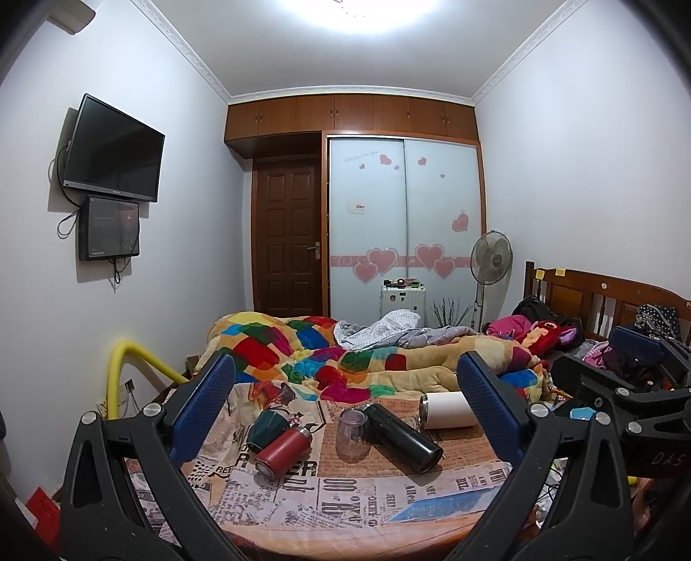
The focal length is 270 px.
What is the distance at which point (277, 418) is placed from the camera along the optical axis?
0.473 metres

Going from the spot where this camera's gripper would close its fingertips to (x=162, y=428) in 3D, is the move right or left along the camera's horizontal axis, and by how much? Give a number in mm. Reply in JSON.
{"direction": "left", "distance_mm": 59}

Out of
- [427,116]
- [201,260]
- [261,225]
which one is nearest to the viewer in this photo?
[201,260]

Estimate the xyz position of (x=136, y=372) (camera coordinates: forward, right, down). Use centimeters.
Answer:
(109.3, -120.3, 53.9)

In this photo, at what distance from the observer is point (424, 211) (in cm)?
231.7

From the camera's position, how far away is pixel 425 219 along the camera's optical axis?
232.5 cm

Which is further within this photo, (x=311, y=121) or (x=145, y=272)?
(x=311, y=121)

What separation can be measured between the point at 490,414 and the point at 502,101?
8.341ft

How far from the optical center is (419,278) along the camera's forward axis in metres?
2.382

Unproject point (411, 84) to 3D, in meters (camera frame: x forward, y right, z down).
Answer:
(2.010, 0.627, -1.873)

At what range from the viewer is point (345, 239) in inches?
93.36

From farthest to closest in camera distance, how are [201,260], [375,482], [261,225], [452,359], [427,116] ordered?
[261,225], [427,116], [201,260], [452,359], [375,482]

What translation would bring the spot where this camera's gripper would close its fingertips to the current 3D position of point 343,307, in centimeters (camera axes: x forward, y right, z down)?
(230.4, -2.7, 23.8)

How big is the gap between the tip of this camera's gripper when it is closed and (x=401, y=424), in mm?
427

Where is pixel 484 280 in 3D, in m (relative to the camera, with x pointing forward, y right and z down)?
(1.871, 1.071, 0.020)

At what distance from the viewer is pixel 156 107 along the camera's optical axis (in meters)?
1.089

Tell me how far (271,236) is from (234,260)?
1.745ft

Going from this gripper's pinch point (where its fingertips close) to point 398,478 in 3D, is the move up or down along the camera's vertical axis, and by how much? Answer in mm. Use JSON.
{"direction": "down", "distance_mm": 326}

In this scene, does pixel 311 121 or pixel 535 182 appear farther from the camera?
pixel 311 121

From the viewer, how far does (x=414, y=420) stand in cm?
54.0

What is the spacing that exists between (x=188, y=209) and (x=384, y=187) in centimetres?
168.7

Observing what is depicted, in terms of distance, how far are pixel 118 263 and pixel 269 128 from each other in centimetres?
185.9

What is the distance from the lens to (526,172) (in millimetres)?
1542

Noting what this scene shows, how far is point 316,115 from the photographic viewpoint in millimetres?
2180

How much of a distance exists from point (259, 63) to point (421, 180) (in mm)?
1812

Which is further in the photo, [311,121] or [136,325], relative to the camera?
[311,121]

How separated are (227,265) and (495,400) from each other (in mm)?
2787
